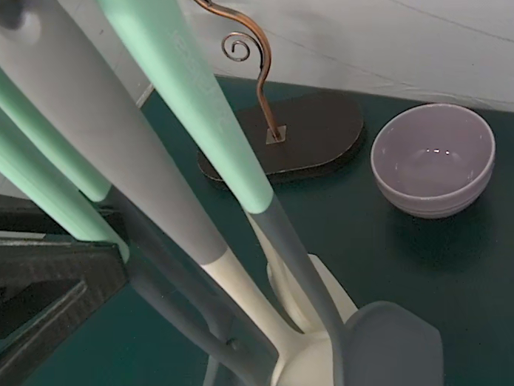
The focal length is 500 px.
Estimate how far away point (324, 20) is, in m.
0.613
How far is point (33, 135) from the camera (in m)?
0.153
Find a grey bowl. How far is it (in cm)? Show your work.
Position in the image: (435, 149)
Edge pixels: (371, 161), (494, 161)
Size in pixels = 494 − 371 = 123 px
Real size ≈ 11.9 cm
Distance = focal length × real size ÷ size in pixels = 500 × 11.9 ÷ 123 = 48.4 cm
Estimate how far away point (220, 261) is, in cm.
19.1
